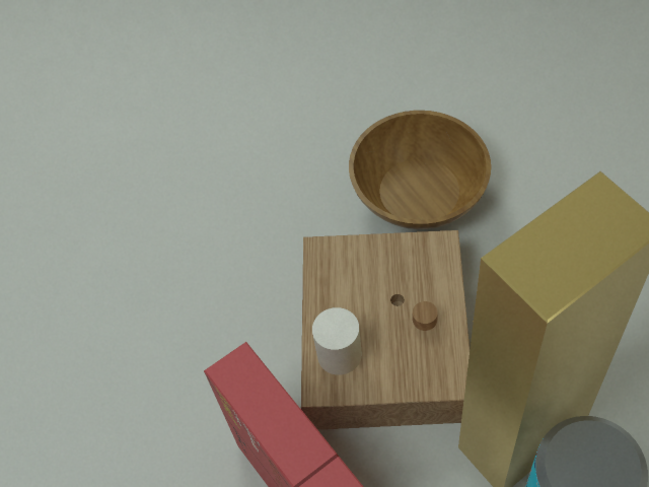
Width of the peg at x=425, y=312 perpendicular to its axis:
16 millimeters
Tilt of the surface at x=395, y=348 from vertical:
90°
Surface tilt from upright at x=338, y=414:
0°
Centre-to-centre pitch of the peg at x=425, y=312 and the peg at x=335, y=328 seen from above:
58 millimeters
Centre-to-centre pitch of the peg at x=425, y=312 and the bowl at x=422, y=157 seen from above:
123 millimeters
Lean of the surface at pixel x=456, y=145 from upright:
31°
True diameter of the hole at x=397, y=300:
9 millimeters
